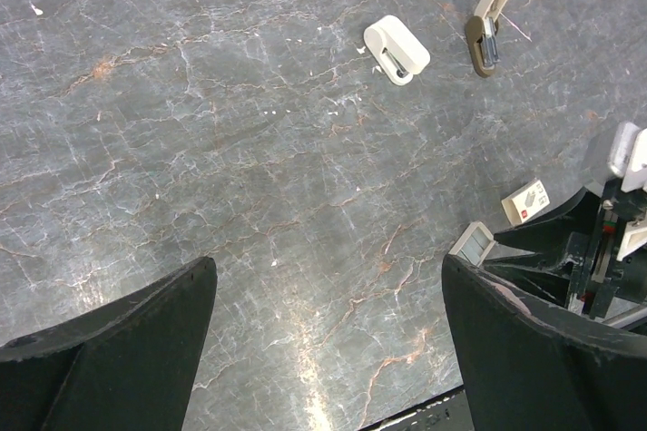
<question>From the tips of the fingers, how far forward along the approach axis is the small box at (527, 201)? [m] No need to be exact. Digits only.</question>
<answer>0.21</answer>
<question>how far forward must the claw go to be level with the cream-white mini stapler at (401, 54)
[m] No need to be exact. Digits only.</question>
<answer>0.27</answer>
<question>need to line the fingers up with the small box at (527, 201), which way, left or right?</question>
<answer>right</answer>
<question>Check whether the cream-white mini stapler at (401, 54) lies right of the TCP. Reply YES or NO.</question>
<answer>YES</answer>
